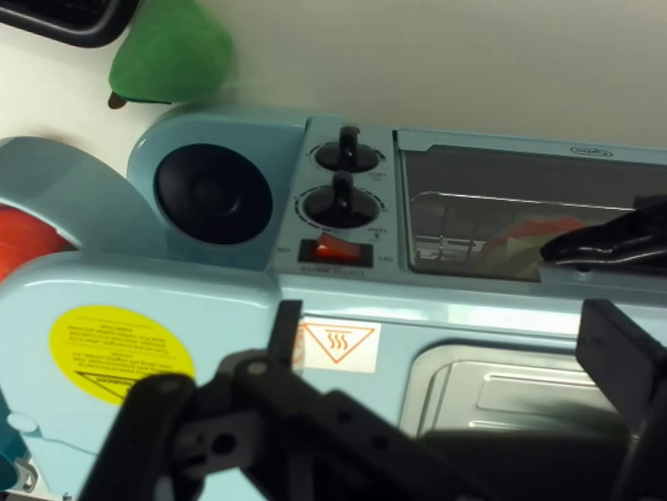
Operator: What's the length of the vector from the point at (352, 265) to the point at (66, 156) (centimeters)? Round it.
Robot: It comes to 14 cm.
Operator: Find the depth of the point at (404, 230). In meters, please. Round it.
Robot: 0.24 m or so.
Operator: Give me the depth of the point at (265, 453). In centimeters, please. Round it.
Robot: It's roughly 12 cm from the lens.
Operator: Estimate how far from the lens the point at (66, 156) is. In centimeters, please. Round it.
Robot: The depth is 23 cm.
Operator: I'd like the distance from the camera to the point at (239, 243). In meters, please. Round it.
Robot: Close to 0.39 m.
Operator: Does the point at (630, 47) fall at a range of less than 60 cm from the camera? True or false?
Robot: True.
